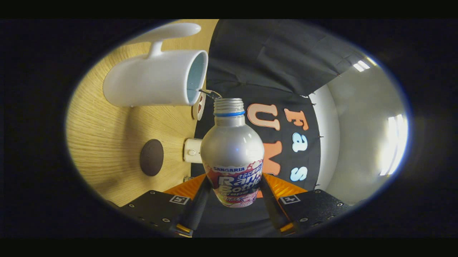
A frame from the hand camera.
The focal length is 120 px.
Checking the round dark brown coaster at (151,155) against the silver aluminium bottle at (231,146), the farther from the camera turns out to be the round dark brown coaster.
